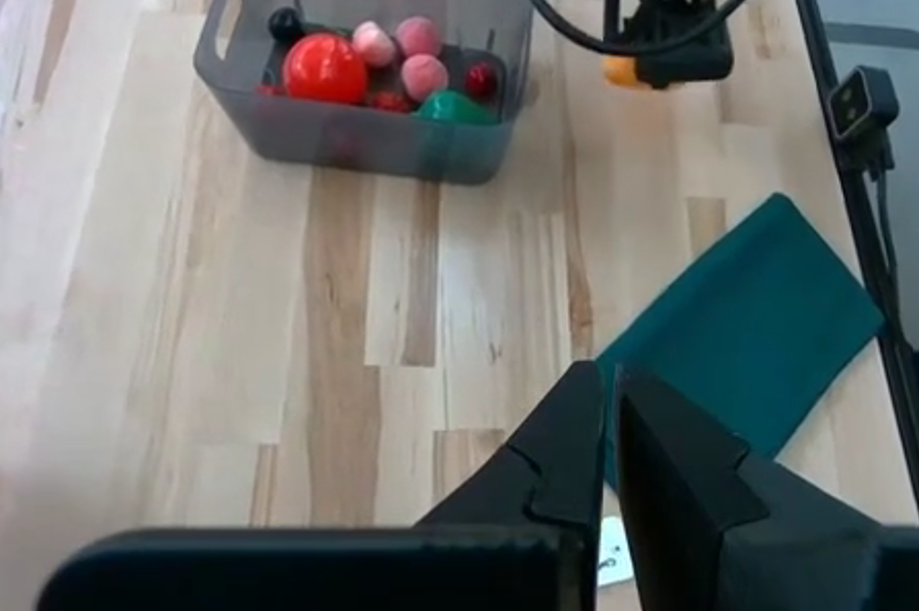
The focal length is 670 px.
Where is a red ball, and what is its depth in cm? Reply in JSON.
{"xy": [323, 70], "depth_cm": 43.9}
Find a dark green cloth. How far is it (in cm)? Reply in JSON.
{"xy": [755, 327], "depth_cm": 45.8}
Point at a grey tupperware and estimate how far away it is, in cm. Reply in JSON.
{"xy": [351, 138], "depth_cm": 42.3}
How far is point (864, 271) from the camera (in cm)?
50.3
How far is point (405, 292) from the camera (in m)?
0.435
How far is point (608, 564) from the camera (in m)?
0.387
